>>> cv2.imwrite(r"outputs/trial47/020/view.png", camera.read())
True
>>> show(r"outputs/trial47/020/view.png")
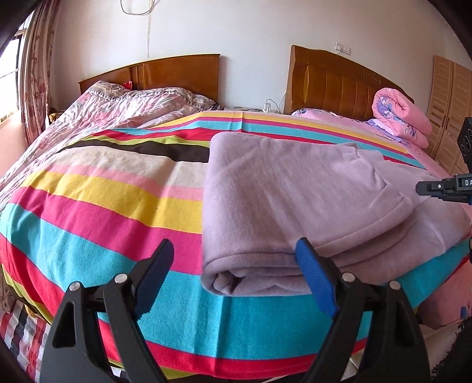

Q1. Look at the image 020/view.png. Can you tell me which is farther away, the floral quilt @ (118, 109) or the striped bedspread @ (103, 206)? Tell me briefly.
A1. It's the floral quilt.

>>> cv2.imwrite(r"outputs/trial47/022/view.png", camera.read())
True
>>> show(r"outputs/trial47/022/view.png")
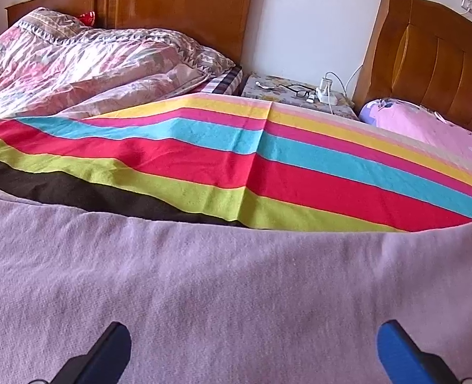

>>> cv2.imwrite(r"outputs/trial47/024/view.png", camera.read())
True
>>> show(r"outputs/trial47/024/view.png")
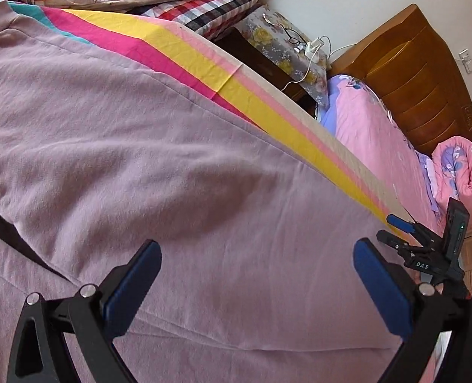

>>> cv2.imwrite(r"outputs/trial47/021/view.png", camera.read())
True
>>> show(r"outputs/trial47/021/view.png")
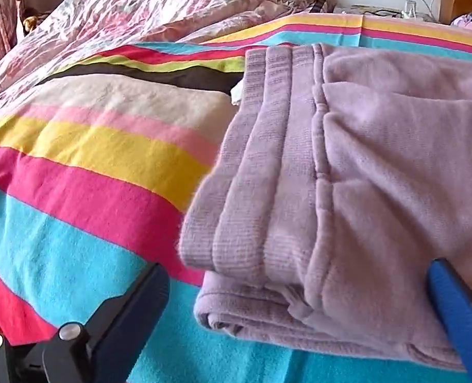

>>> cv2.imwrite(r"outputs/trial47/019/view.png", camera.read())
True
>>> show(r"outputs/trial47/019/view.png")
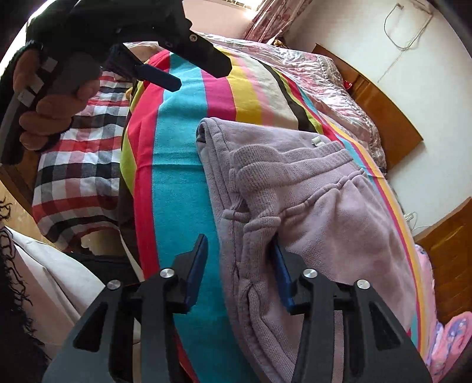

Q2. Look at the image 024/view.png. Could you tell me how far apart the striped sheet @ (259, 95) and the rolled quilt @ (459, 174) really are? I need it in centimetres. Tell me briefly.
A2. 144.8 cm

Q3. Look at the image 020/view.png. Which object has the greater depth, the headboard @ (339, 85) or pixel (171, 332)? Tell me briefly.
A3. Looks like the headboard @ (339, 85).

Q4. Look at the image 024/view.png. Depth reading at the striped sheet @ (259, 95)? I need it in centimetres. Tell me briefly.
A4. Maybe 30.0 cm.

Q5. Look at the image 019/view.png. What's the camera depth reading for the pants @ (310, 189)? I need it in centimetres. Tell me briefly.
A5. I'd say 13.8 cm.

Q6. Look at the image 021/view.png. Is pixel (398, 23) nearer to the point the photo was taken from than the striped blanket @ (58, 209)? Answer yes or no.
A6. No.

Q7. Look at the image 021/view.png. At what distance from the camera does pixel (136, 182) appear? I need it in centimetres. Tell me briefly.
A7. 21.6 cm, roughly.

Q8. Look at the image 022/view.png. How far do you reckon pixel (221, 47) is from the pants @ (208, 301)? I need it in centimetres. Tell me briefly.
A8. About 148.0 cm, straight-line.

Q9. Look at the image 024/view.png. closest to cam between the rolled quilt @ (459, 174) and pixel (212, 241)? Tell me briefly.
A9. Pixel (212, 241) is closer.

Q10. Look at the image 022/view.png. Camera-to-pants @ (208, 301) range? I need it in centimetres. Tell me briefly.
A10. The pants @ (208, 301) sit about 15.1 cm away.

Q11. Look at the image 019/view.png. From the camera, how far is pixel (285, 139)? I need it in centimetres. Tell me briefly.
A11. Somewhere near 20.2 cm.

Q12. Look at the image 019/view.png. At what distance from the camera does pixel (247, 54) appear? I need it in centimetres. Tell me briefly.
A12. About 104.7 cm.

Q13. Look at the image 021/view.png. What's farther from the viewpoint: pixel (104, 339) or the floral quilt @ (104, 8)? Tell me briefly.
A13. Probably the floral quilt @ (104, 8).

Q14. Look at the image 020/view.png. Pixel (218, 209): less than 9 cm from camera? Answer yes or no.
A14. No.

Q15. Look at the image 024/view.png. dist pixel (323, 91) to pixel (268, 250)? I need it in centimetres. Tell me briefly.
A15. Straight line: 97.3 cm.

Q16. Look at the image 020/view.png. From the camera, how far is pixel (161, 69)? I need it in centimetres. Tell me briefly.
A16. 121.6 cm, roughly.

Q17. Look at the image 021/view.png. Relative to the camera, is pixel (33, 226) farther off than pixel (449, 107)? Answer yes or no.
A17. Yes.

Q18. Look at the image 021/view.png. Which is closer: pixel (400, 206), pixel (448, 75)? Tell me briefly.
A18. The nearer one is pixel (400, 206).

